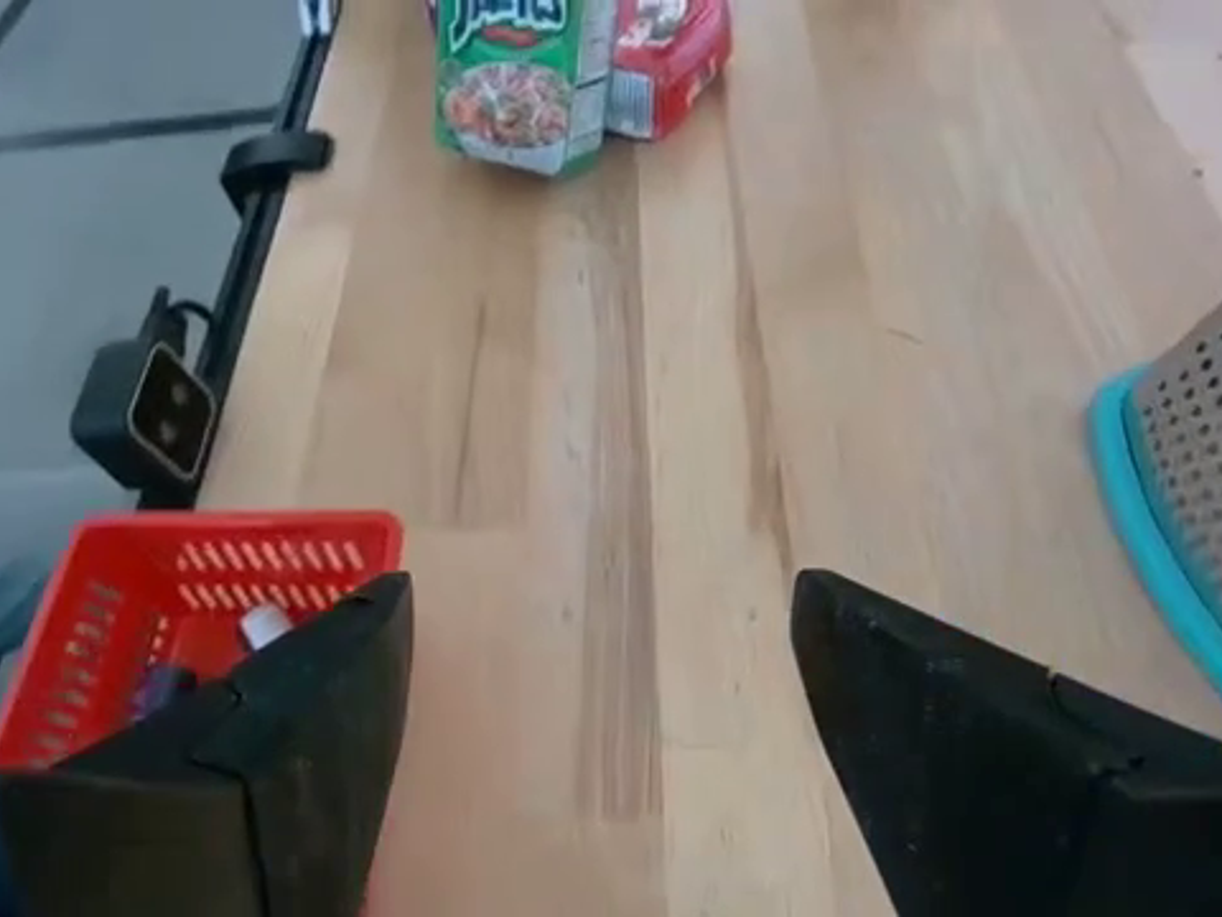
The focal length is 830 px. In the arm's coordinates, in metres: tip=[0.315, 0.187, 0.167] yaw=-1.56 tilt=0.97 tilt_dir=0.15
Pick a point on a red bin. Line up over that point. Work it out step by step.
Red bin: pixel (174, 625)
Where the gripper would land: (668, 836)
Error right in the picture ≈ -0.169 m
Error up in the picture ≈ 0.075 m
Picture right, in the arm's axes = (cos(yaw), sin(yaw)) = (cos(-1.56), sin(-1.56)) = (0.011, -1.000)
Picture up, in the arm's axes = (-sin(yaw), cos(yaw)) = (1.000, 0.011)
Move = error right * picture right + error up * picture up = -0.169 * (0.011, -1.000) + 0.075 * (1.000, 0.011) = (0.073, 0.170) m
New position = tip + move = (0.315, 0.187) + (0.073, 0.170) = (0.388, 0.357) m
Length of the move = sqrt(0.073^2 + 0.170^2) = 0.185 m
Lined up before moving (within 0.02 m)? 0.185 >= 0.02, so no
